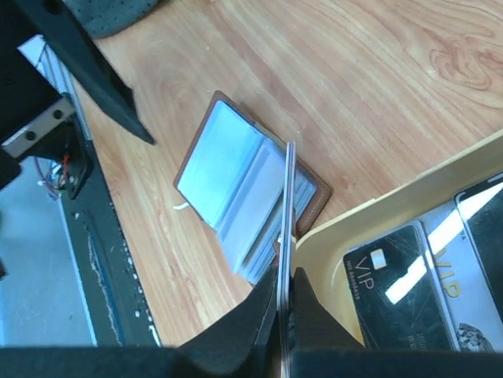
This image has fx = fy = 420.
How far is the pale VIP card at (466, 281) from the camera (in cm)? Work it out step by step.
Physical span ≈ 2.2 cm
Opposite edges: (443, 291), (483, 275)
Span in pixels = √((483 - 443)² + (291 - 275)²) = 43 px
Distance from the camera = focal length × physical span / span in pixels = 420 × 2.2 / 43 = 21.5 cm
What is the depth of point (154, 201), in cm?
46.6
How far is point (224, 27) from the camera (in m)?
0.409
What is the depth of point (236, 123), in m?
0.352
